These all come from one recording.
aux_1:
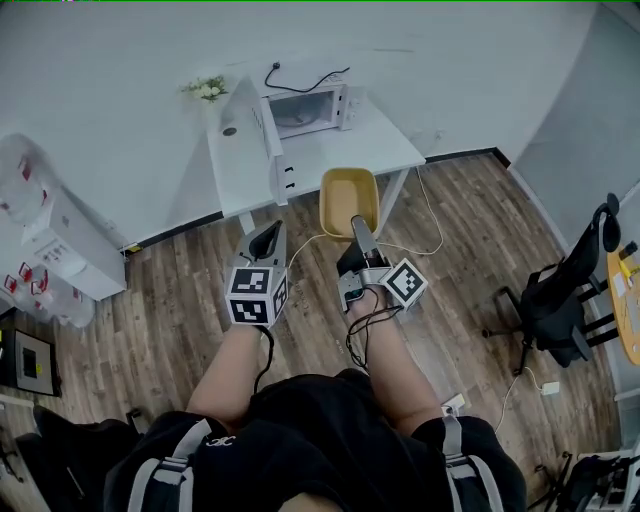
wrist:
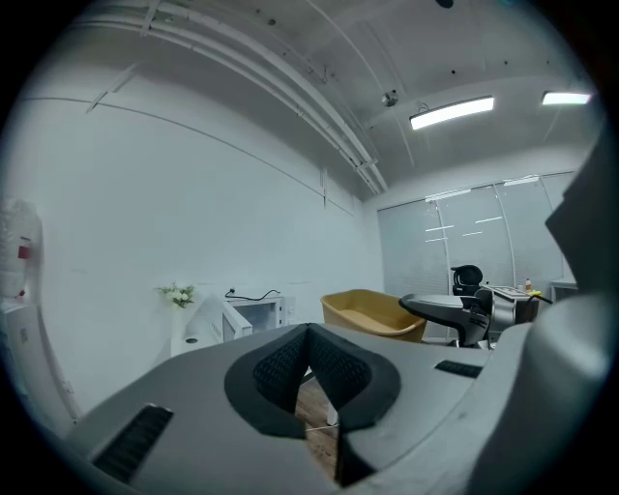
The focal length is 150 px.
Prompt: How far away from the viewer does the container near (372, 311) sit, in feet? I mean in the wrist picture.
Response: 0.8 ft

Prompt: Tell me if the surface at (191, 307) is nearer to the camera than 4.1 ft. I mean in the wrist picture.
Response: Yes

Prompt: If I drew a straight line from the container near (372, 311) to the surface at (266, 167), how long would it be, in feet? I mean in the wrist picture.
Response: 5.1 ft

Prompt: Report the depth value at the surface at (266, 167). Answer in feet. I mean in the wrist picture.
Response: 4.4 ft

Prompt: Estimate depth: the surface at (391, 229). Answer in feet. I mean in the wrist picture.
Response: 8.7 ft

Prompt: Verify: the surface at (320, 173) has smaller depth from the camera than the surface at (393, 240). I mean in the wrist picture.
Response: Yes

